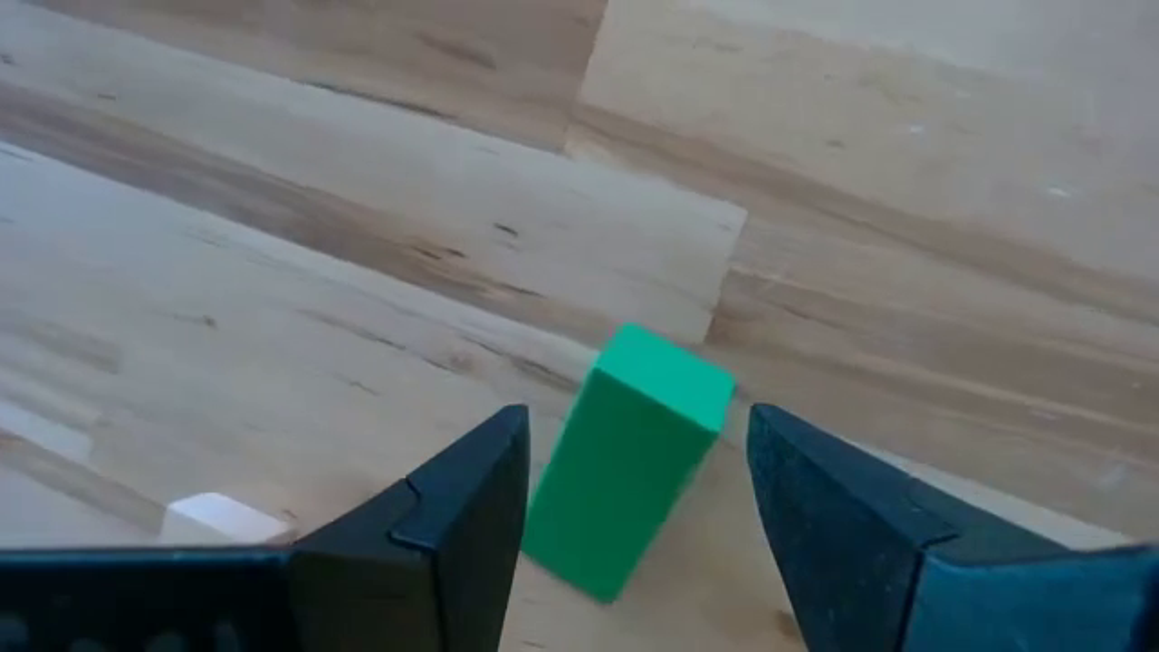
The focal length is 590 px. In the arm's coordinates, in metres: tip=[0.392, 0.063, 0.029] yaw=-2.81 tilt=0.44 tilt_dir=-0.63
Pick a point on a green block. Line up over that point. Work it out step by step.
Green block: at (631, 459)
Where the gripper would land: (660, 415)
Offset right in the picture ≈ -0.007 m
Offset up in the picture ≈ -0.010 m
Picture right, in the arm's axes = (cos(yaw), sin(yaw)) = (cos(-2.81), sin(-2.81)) = (-0.946, -0.326)
Picture up, in the arm's axes = (-sin(yaw), cos(yaw)) = (0.326, -0.946)
Move = offset right × picture right + offset up × picture up = -0.007 × (-0.946, -0.326) + (-0.010) × (0.326, -0.946) = (0.003, 0.012) m
Target = tip + move = (0.392, 0.063) + (0.003, 0.012) = (0.395, 0.075) m
Distance to move = √(0.003² + 0.012²) = 0.012 m
Lined up before moving (within 0.02 m)? 0.012 < 0.02, so yes
